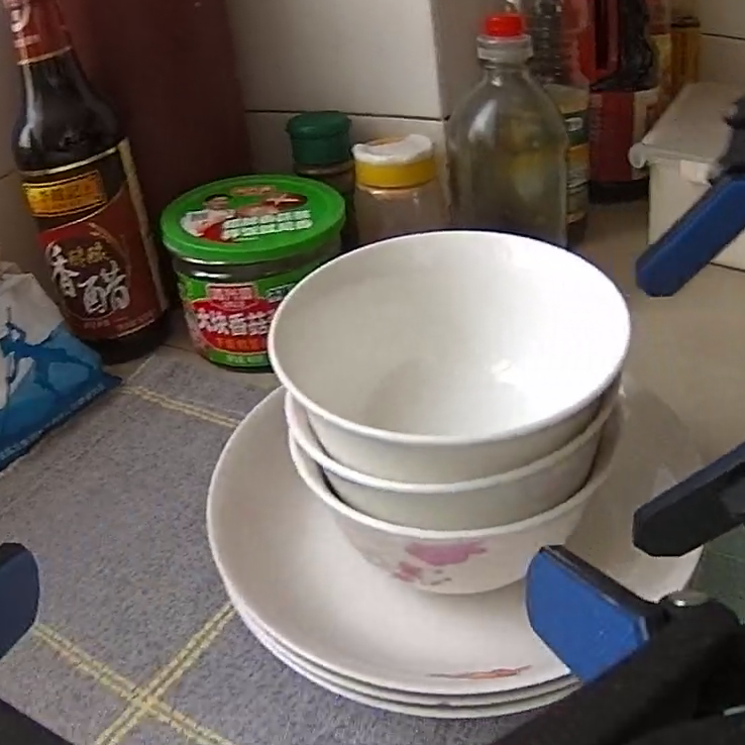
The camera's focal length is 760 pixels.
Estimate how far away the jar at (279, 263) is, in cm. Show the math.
Physical size ≈ 9.3 cm
Opposite edges: (178, 293), (341, 246)
Size in the image = √((341 - 178)² + (293 - 246)²) = 170 px
Depth = focal length × physical size / size in the image = 760 × 9.3 / 170 = 41.6 cm
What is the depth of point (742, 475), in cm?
13.9
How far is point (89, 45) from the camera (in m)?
0.40
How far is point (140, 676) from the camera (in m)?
0.26
